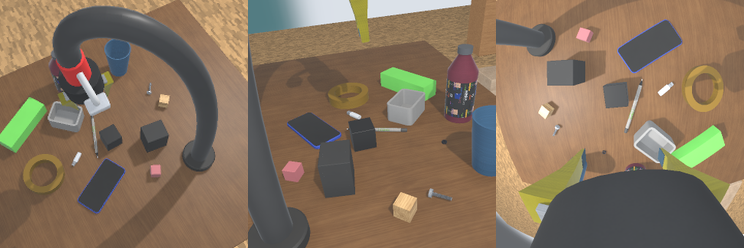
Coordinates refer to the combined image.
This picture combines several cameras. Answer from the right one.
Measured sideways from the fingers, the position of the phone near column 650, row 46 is 0.073 meters to the right.
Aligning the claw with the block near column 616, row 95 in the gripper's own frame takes 0.003 meters to the left and 0.039 meters up.
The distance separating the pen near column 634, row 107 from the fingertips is 0.207 meters.
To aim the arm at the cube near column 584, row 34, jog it 0.072 meters to the left and 0.175 meters up.
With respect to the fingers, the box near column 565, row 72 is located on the left.
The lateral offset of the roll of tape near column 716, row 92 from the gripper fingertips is 0.245 meters to the right.
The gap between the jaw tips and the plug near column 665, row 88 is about 0.224 meters.
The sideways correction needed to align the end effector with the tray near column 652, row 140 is 0.095 meters to the right.
